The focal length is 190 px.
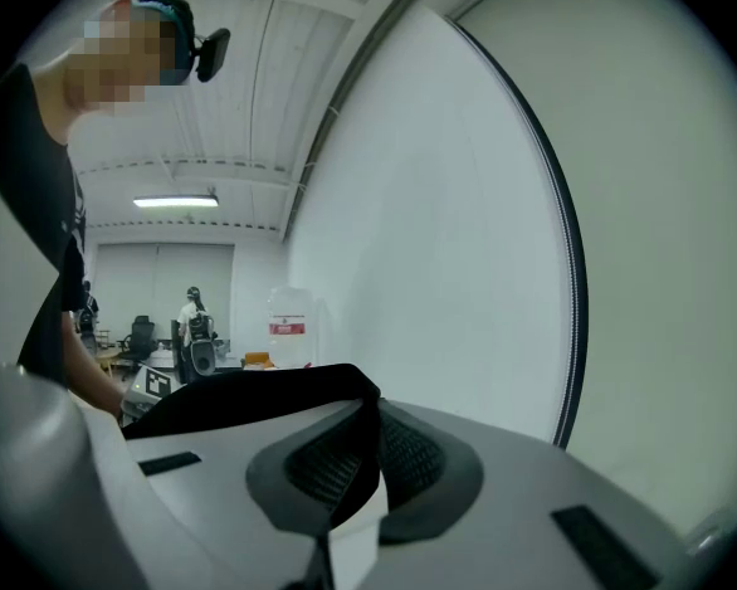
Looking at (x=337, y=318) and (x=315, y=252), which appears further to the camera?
(x=315, y=252)

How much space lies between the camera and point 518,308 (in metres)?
0.211

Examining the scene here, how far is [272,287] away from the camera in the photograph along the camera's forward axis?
11.411 feet

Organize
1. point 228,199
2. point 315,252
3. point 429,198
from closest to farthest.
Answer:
point 429,198
point 315,252
point 228,199

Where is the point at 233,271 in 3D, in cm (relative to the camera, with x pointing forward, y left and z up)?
(324.8, 260.1, 47.8)

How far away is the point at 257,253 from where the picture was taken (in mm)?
3467

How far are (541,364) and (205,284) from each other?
450.1 cm

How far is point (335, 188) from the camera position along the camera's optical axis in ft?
3.243

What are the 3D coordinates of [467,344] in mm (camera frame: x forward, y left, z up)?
(278, -158, -78)

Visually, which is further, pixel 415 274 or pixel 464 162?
pixel 415 274

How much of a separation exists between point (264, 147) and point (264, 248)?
223.8cm

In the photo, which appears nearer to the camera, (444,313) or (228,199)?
(444,313)

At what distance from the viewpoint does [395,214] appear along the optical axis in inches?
18.65

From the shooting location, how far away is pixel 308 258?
149.0cm

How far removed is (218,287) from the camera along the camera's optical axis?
3.211m

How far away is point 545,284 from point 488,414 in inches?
7.97

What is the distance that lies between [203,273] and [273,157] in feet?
9.116

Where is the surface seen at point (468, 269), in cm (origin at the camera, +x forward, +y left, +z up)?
(28.5, -16.1, 4.2)

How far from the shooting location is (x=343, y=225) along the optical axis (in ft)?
2.677

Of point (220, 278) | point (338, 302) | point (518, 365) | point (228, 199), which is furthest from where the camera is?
point (220, 278)

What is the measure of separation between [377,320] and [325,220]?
839 millimetres

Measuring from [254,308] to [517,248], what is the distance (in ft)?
12.793

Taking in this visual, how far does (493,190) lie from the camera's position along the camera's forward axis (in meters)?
0.240
